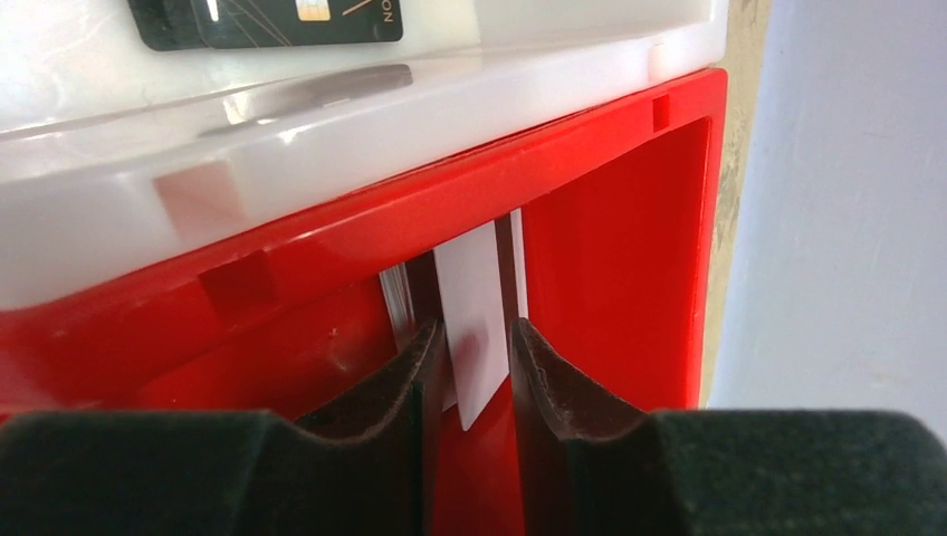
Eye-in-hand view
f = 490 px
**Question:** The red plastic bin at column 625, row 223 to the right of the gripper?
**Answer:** Yep

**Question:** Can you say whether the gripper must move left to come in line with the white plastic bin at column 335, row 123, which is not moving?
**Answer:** Yep

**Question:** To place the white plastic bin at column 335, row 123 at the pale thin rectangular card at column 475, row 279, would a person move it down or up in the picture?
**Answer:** Down

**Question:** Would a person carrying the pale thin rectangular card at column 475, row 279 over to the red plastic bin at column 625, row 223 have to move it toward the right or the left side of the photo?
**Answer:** Right

